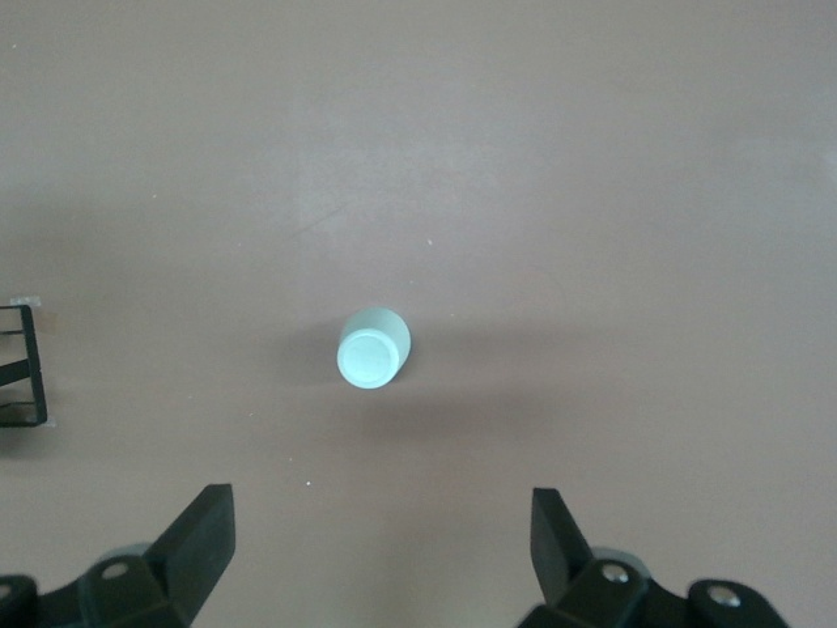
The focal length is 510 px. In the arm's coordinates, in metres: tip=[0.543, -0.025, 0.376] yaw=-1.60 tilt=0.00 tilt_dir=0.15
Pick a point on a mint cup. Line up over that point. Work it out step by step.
Mint cup: at (372, 352)
Going straight down, the gripper lands at: (408, 334)
Gap right in the image: about -0.032 m
Gap up in the image: about -0.007 m
Image right, in the arm's axes = (cos(yaw), sin(yaw)) = (cos(-1.60), sin(-1.60)) = (-0.029, -1.000)
Image up, in the arm's axes = (-sin(yaw), cos(yaw)) = (1.000, -0.029)
Move = gap right * image right + gap up * image up = -0.032 * (-0.029, -1.000) + (-0.007) * (1.000, -0.029) = (-0.006, 0.032) m
Target = tip + move = (0.543, -0.025) + (-0.006, 0.032) = (0.537, 0.007) m
Length of the move = sqrt((-0.006)^2 + 0.032^2) = 0.033 m
Lined up before moving (within 0.02 m)? 0.033 >= 0.02, so no
